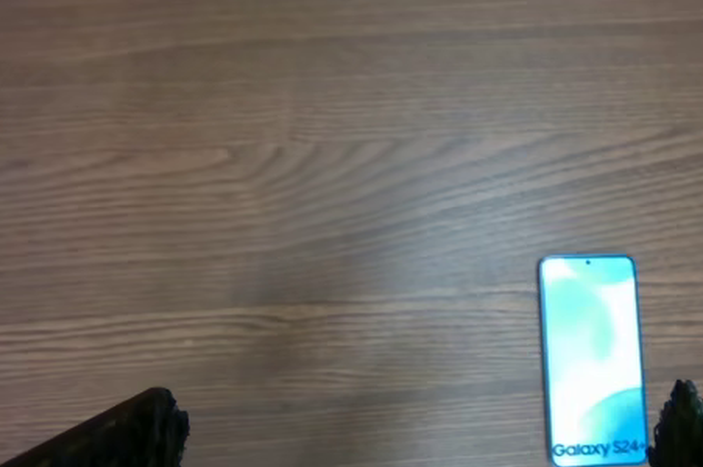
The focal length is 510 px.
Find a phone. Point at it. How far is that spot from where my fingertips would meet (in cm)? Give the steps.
Where the fingertips would meet: pixel (423, 418), depth ~ 9.5 cm
Phone: pixel (591, 330), depth ~ 38.5 cm
Ahead = object depth - fingertip depth = 38.5 - 9.5 = 29.0 cm
Right of the fingertips ~ 12.5 cm
Down from the fingertips ~ 3.6 cm
Straight-line distance = sqrt(ahead**2 + right**2 + down**2) = sqrt(29.0**2 + 12.5**2 + 3.6**2) = 31.8 cm
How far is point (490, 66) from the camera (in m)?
0.414
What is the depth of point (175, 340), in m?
0.372
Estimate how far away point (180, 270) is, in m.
0.378
